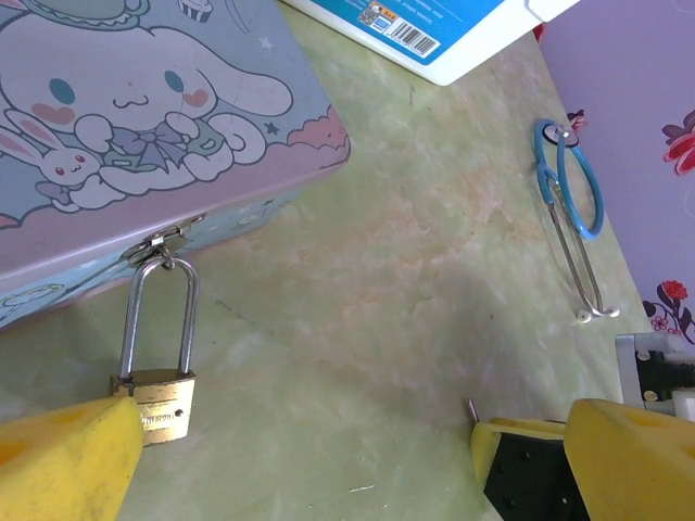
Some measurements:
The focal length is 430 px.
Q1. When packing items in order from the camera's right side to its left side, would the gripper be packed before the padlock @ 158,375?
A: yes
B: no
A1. A

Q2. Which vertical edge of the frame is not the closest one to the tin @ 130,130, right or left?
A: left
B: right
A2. B

